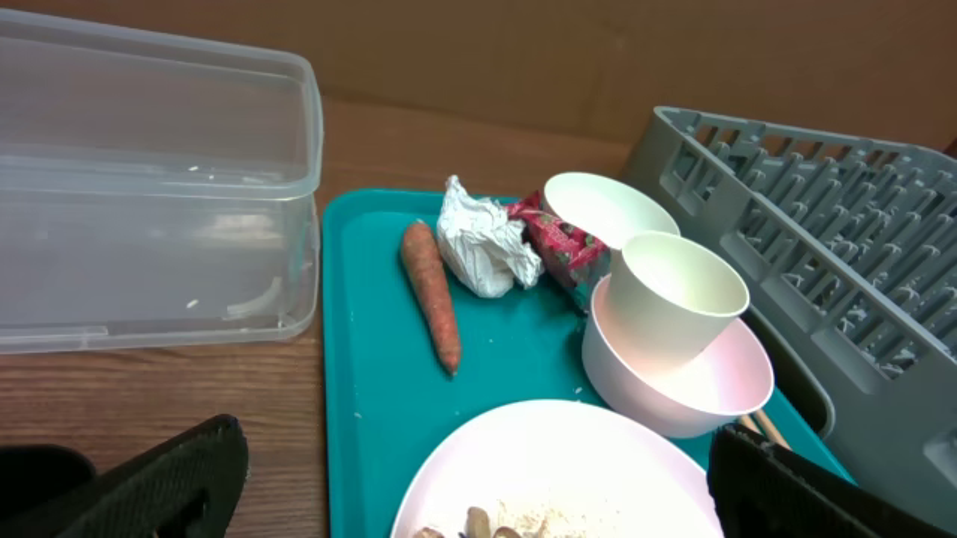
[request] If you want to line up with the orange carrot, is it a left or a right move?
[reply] Left.
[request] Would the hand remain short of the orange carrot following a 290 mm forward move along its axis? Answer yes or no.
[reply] No.
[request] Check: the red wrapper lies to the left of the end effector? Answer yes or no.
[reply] No.
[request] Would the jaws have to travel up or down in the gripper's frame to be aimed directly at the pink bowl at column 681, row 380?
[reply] Down.
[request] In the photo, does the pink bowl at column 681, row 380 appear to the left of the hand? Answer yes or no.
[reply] No.
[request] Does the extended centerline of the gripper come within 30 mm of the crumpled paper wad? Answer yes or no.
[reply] No.
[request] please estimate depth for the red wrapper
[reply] 350 mm.
